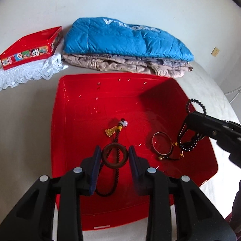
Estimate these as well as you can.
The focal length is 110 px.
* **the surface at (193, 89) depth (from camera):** 14.2 inches
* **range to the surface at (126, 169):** 7.0 inches
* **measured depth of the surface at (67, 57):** 11.1 inches
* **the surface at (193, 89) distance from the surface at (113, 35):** 13.2 inches
